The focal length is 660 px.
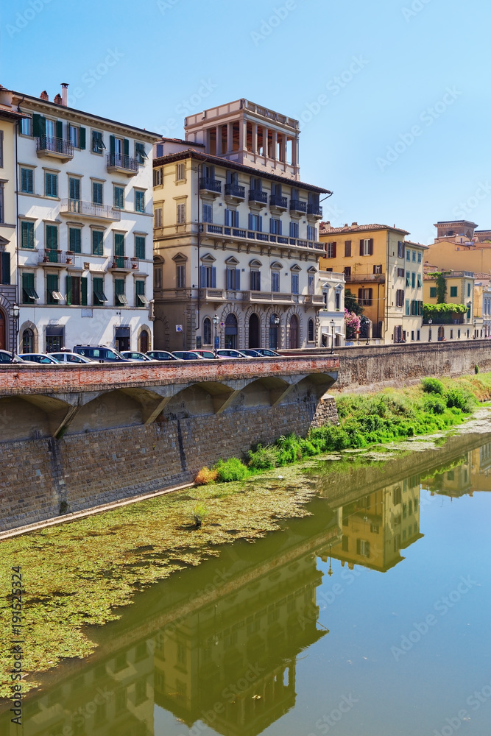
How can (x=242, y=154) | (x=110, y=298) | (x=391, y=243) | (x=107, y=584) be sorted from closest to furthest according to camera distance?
1. (x=107, y=584)
2. (x=110, y=298)
3. (x=242, y=154)
4. (x=391, y=243)

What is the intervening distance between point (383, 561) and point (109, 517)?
32.0 ft

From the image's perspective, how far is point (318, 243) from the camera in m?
54.4

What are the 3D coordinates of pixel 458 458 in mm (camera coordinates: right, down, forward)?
(12374, 5270, 38062)

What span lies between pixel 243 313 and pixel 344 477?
61.1 ft

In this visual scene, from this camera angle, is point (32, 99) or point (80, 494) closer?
point (80, 494)

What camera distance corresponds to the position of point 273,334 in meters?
50.5

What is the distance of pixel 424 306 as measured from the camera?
76.6 meters

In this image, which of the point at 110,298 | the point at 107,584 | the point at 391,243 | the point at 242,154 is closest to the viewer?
the point at 107,584

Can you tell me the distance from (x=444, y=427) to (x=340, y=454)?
12.7 m

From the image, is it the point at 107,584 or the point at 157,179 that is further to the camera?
the point at 157,179

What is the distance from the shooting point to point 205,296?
4359 centimetres

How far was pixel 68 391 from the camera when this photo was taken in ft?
73.5

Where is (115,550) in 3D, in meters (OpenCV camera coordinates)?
(-4.09, 5.76, 20.75)

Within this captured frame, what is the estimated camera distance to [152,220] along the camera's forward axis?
4062cm

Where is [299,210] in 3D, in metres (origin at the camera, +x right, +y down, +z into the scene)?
(4.26, -12.36, 51.41)

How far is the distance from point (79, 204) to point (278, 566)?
23162mm

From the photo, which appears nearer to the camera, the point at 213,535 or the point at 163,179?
the point at 213,535

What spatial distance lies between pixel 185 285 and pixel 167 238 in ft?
12.0

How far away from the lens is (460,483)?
33625 mm

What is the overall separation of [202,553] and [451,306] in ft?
206

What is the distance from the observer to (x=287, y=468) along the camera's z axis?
32.3 meters

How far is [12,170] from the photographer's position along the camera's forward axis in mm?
32344
